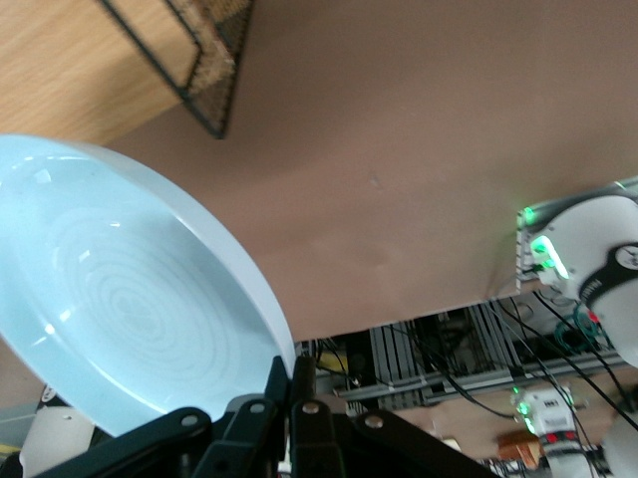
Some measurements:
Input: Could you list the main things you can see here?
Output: Pale dish, black gripper, wire basket, white robot parts, cables, metal frame
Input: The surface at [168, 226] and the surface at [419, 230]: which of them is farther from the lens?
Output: the surface at [419, 230]
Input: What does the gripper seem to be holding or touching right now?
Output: A shallow round dish
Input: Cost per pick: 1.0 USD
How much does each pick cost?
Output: 1.0 USD
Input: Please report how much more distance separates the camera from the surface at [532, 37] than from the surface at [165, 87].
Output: 14.3 cm
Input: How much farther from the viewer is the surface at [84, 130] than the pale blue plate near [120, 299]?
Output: 9.8 cm
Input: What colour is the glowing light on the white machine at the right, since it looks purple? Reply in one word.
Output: Green
